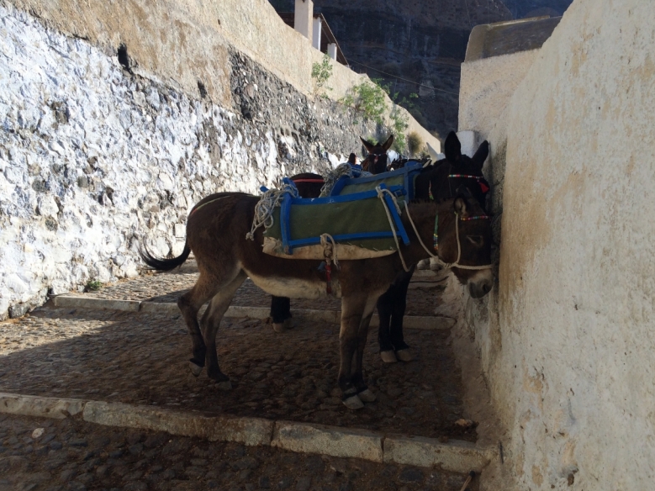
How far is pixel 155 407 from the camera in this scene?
115 inches

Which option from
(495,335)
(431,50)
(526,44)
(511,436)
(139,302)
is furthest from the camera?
(431,50)

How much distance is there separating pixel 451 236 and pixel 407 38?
3896 cm

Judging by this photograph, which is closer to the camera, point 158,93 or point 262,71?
point 158,93

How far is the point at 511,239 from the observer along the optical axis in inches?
95.5

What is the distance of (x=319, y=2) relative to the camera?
1391 inches

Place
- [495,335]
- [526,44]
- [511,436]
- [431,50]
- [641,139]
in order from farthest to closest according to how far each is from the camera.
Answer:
1. [431,50]
2. [526,44]
3. [495,335]
4. [511,436]
5. [641,139]

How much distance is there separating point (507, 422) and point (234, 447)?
1547 mm

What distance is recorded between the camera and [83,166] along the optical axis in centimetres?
611

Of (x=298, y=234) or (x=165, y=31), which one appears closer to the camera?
(x=298, y=234)

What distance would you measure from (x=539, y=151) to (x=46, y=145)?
5719mm

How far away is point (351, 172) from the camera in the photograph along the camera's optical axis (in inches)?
147

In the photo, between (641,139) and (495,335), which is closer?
(641,139)

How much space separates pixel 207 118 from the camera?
8773mm

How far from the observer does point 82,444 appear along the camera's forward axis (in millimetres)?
2711

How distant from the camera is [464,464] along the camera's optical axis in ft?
7.75

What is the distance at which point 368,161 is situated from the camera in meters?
5.08

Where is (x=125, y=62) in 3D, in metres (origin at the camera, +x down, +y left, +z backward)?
(-2.79, 3.08, -6.89)

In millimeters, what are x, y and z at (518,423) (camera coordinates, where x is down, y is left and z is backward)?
(833, -894, -2125)

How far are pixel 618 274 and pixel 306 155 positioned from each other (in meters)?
12.1

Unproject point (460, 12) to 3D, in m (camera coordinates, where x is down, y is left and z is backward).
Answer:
(-19.72, -11.22, -38.18)

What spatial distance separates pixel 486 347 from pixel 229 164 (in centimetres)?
747

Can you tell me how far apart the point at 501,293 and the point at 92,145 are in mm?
5834
